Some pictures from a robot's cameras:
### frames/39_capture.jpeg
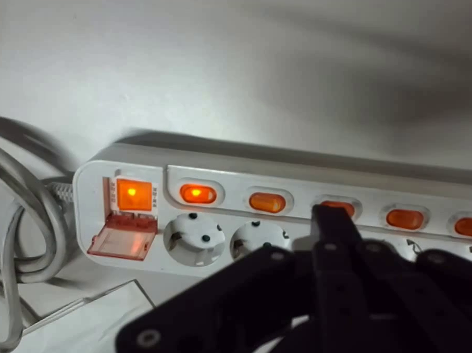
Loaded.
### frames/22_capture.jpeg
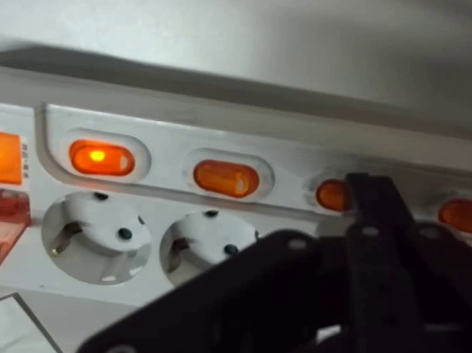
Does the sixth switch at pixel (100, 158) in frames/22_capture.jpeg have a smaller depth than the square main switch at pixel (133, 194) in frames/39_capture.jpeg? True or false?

true

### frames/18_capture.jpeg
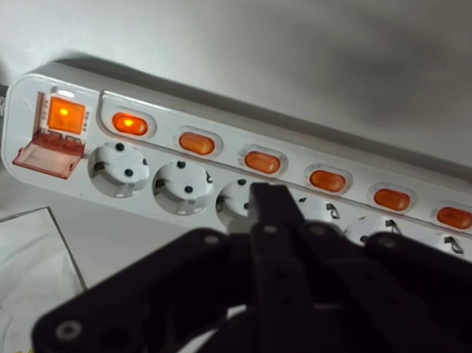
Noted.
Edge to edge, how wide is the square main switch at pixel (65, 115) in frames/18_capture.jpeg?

around 2.2 cm

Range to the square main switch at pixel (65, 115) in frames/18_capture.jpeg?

around 25.9 cm

